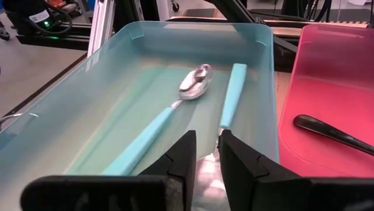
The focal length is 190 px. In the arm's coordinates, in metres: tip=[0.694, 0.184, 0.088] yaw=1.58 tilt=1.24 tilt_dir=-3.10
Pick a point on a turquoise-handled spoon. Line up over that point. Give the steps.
Turquoise-handled spoon: at (232, 96)
Spot straight below the gripper: (208, 196)
Offset right in the image ≈ 0.035 m
Offset up in the image ≈ 0.096 m
Image right, in the arm's axes = (cos(yaw), sin(yaw)) = (cos(1.58), sin(1.58)) = (-0.009, 1.000)
Image up, in the arm's axes = (-sin(yaw), cos(yaw)) = (-1.000, -0.009)
Move = offset right * image right + offset up * image up = 0.035 * (-0.009, 1.000) + 0.096 * (-1.000, -0.009) = (-0.096, 0.034) m
New position = tip + move = (0.694, 0.184) + (-0.096, 0.034) = (0.598, 0.218) m
Length of the move = sqrt((-0.096)^2 + 0.034^2) = 0.102 m
Lined up before the move (within 0.02 m)? 0.102 >= 0.02, so no
